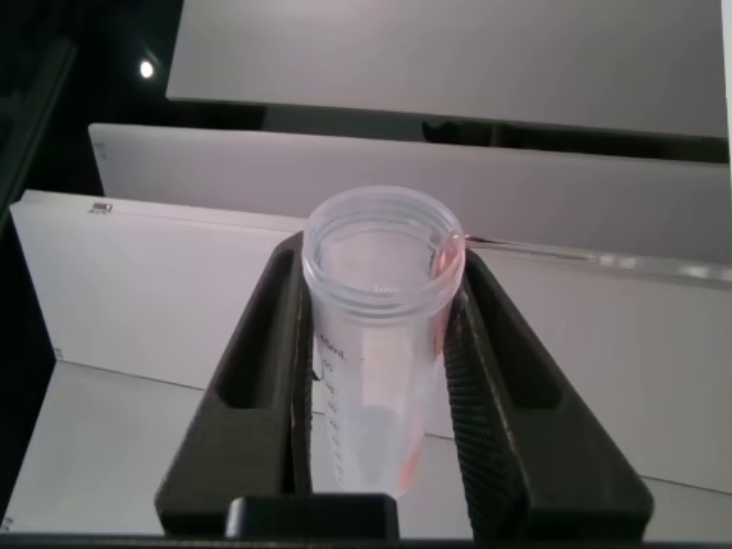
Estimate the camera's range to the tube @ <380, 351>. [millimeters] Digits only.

108

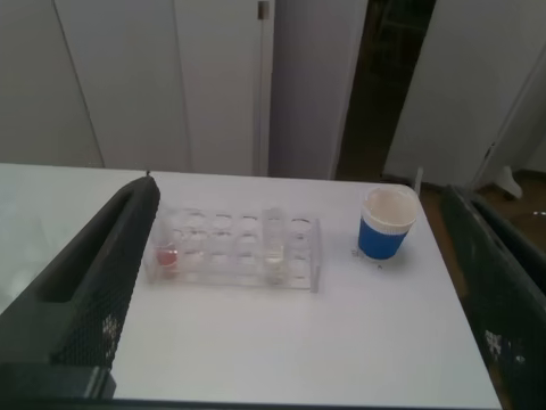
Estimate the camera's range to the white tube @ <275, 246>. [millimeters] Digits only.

490

